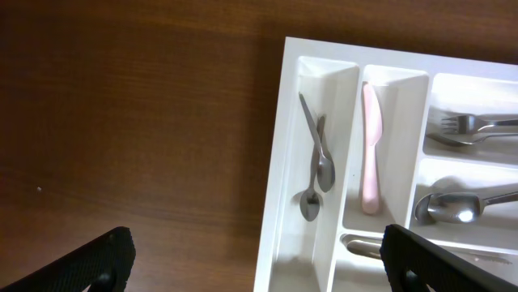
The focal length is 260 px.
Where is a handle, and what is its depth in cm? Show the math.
Pixel: (369, 195)
Edge pixels: (370, 145), (370, 214)
Span in pixels = 214 - 145 = 69 px
Actual span ≈ 9.4 cm
Depth = focal length * actual span / span in pixels = 260 * 9.4 / 69 = 35.4 cm
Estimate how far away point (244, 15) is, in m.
0.351
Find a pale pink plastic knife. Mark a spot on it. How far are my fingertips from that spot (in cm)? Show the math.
Where the fingertips would meet: pixel (257, 239), depth ≈ 9.5 cm
Pale pink plastic knife: pixel (371, 105), depth ≈ 35.0 cm
Forward = object depth - fingertip depth = 35.0 - 9.5 = 25.5 cm
Right of the fingertips ≈ 15.0 cm
Down from the fingertips ≈ -8.9 cm
Distance = sqrt(forward^2 + right^2 + down^2) = sqrt(25.5^2 + 15.0^2 + (-8.9)^2) = 30.9 cm
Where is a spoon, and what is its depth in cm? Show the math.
Pixel: (454, 207)
Edge pixels: (465, 192), (466, 222)
Span in pixels = sqrt((466 - 465)^2 + (222 - 192)^2) = 30 px
Actual span ≈ 3.9 cm
Depth = focal length * actual span / span in pixels = 260 * 3.9 / 30 = 33.8 cm
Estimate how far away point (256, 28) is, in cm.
35.2
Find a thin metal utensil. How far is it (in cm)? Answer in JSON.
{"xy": [464, 124], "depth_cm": 34.2}
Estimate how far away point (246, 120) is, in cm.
36.1
